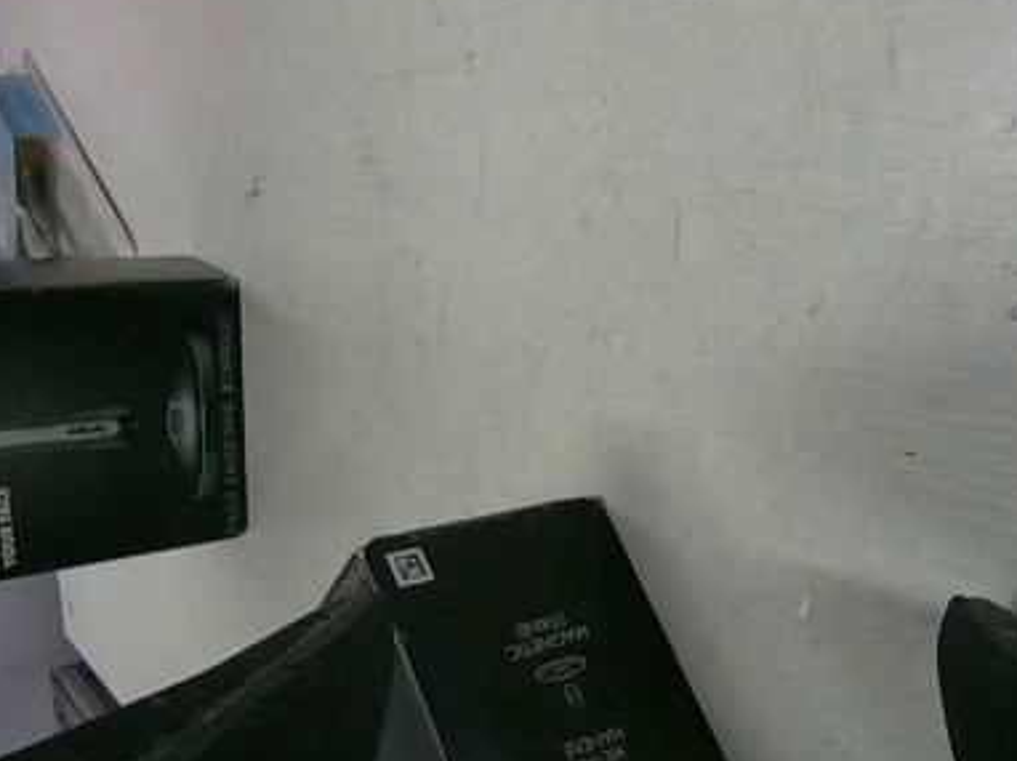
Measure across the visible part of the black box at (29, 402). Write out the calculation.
Actual span ≈ 10.1 cm
Endpoints: (27, 263), (33, 569)
Span in pixels = sqrt((33 - 27)^2 + (569 - 263)^2) = 306 px
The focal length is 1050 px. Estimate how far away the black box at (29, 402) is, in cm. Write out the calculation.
Depth = focal length * actual span / span in pixels = 1050 * 10.1 / 306 = 34.7 cm
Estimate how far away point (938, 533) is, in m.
0.160
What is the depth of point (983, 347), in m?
0.150
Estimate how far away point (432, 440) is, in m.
0.276
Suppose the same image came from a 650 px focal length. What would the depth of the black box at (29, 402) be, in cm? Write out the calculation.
Depth = focal length * actual span / span in pixels = 650 * 10.1 / 306 = 21.5 cm
